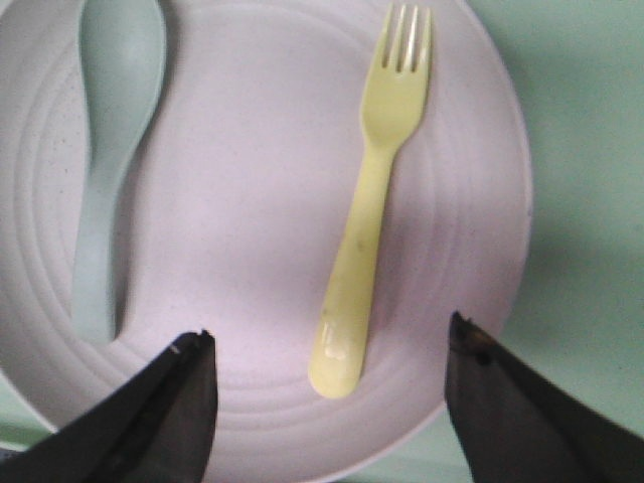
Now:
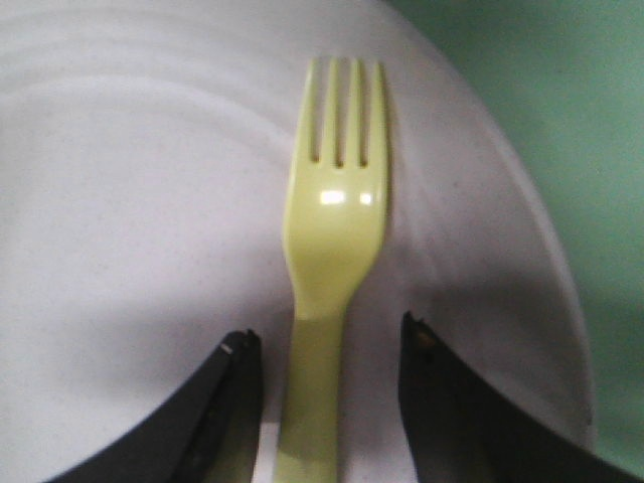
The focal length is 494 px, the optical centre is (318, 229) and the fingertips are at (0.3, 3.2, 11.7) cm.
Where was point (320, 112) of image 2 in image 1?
[391, 37]
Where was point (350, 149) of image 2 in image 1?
[406, 62]
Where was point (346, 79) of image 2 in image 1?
[410, 19]
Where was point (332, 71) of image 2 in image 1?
[402, 13]
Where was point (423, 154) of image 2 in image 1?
[450, 67]
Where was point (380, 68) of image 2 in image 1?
[431, 13]
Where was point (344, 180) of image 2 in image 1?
[400, 81]
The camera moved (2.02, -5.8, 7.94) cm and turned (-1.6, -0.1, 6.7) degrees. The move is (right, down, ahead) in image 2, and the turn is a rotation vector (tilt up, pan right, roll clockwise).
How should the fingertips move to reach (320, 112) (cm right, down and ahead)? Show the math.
In image 1: (391, 37)
Lens distortion: small
Without the rotation = (391, 37) rotated by (1.6, 0.1, -6.7) degrees = (369, 14)
Disparity in y = 14 − 112 = -98 px
Pixels from centre = 14 − 229 = -215 px
Depth = (focal length × move down − pixels from centre × move ahead) / disparity = (494 × (-5.8) − (-215) × 7.94) / (-98) = (-2865.2 − (-1707.1)) / (-98) = -1158.1 / (-98) = 11.8 cm
Right of the camera = (x − centre x) × depth / focal length = (320 − 318) × 11.8 / 494 = 0.0 cm
Down from the camera = (y − centre y) × depth / focal length = (112 − 229) × 11.8 / 494 = -2.8 cm
From the fingertips = (right, down, depth) − fingertips = (0.0, -2.8, 11.8) − (0.3, 3.2, 11.7) = (-0.3, -6.0, 0.1) cm
Would closing now pinch that exact spot? no
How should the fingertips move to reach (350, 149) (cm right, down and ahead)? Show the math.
In image 1: (406, 62)
Lens distortion: small
Without the rotation = (406, 62) rotated by (1.6, 0.1, -6.7) degrees = (387, 37)
Disparity in y = 37 − 149 = -112 px
Pixels from centre = 37 − 229 = -192 px
Depth = (focal length × move down − pixels from centre × move ahead) / disparity = (494 × (-5.8) − (-192) × 7.94) / (-112) = (-2865.2 − (-1524.48)) / (-112) = -1340.72 / (-112) = 12.0 cm
Right of the camera = (x − centre x) × depth / focal length = (350 − 318) × 12.0 / 494 = 0.8 cm
Down from the camera = (y − centre y) × depth / focal length = (149 − 229) × 12.0 / 494 = -1.9 cm
From the fingertips = (right, down, depth) − fingertips = (0.8, -1.9, 12.0) − (0.3, 3.2, 11.7) = (0.5, -5.1, 0.3) cm
Would closing now pinch that exact spot? no
